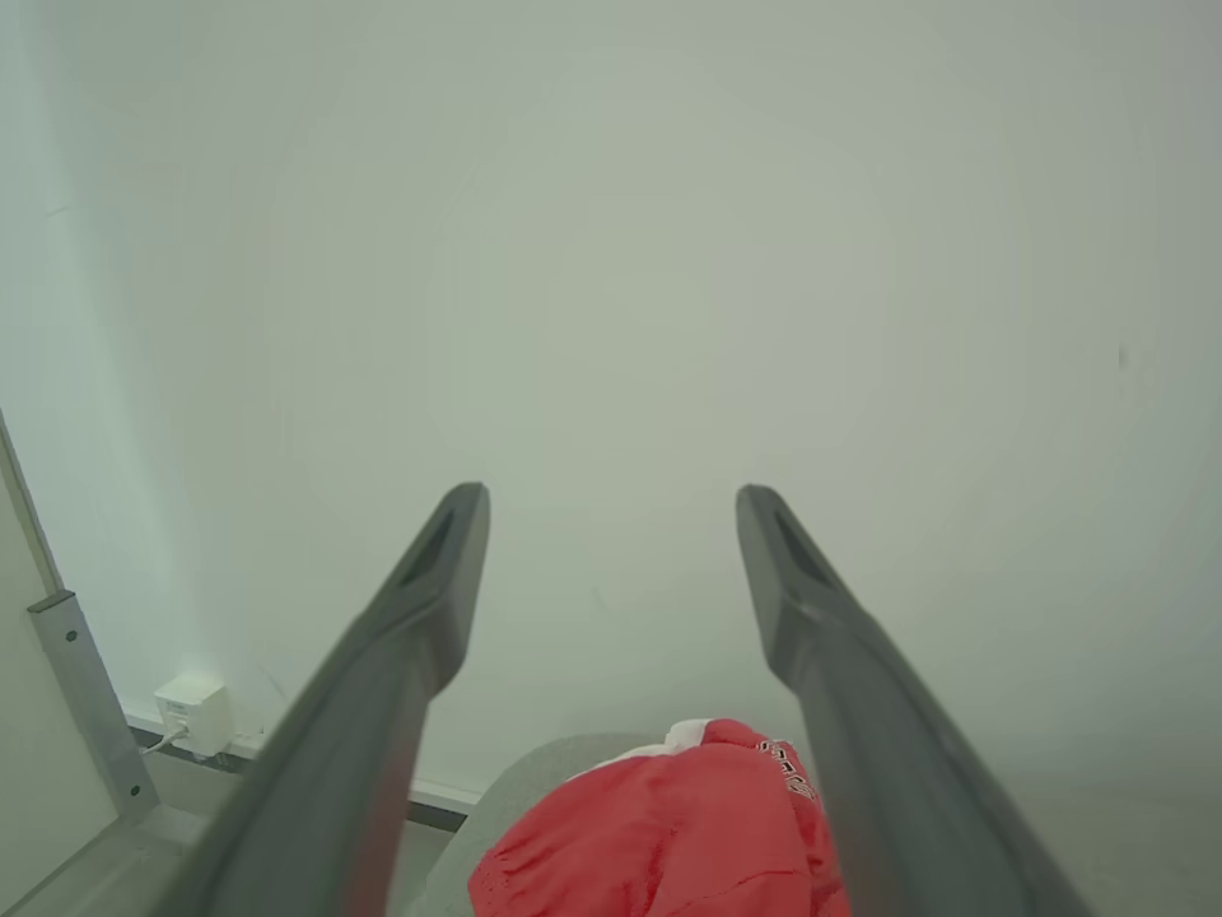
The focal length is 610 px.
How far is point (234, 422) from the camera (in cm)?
66.0
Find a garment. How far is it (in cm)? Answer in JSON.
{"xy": [665, 827], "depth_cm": 27.8}
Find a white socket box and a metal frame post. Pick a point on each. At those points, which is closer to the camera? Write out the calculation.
White socket box: at (194, 715), depth ≈ 77.1 cm
Metal frame post: at (85, 701), depth ≈ 67.5 cm
Depths: 67.5 < 77.1
Closer to the camera: metal frame post
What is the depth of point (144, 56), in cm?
58.0
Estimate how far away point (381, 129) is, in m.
0.524
